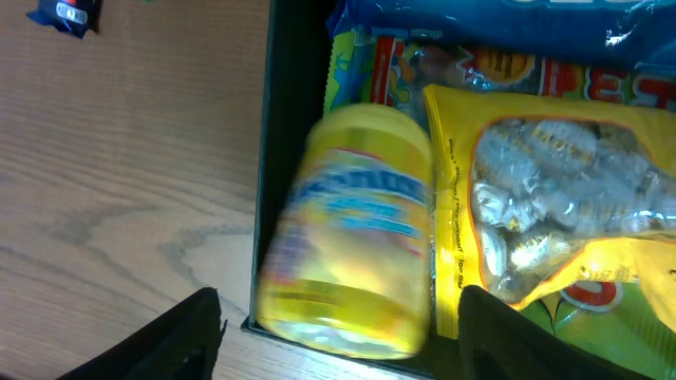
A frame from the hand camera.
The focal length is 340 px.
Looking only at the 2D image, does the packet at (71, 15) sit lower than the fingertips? No
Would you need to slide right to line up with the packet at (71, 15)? No
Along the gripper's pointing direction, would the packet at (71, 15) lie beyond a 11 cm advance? Yes
